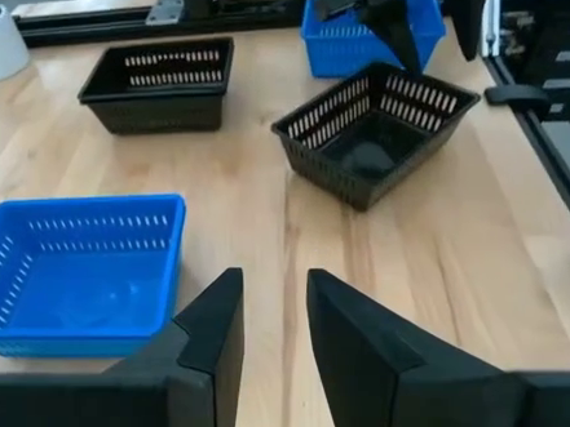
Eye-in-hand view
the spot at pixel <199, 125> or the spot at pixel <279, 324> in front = the spot at pixel <279, 324>
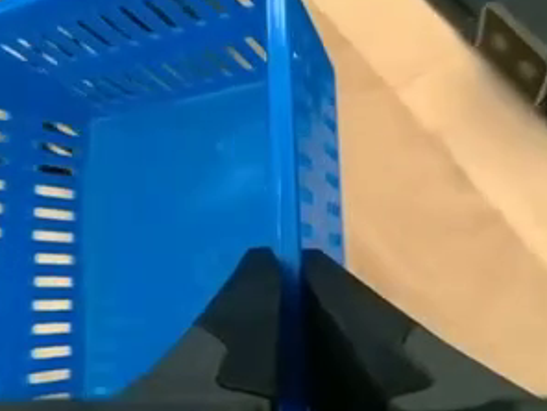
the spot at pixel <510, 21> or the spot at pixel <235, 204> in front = the spot at pixel <235, 204>
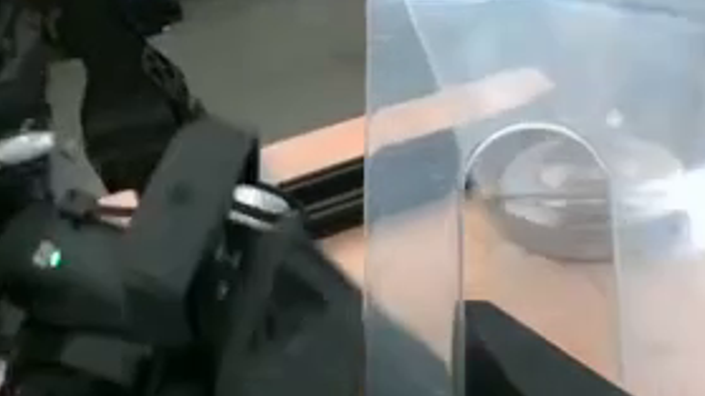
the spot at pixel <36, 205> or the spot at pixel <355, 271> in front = the spot at pixel <36, 205>
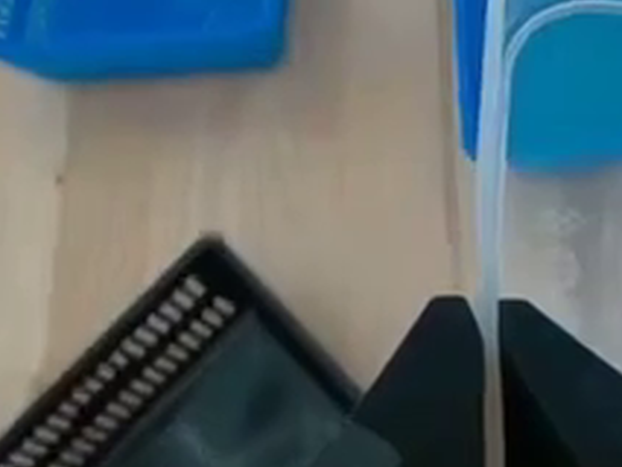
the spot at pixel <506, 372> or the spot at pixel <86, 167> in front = the spot at pixel <506, 372>
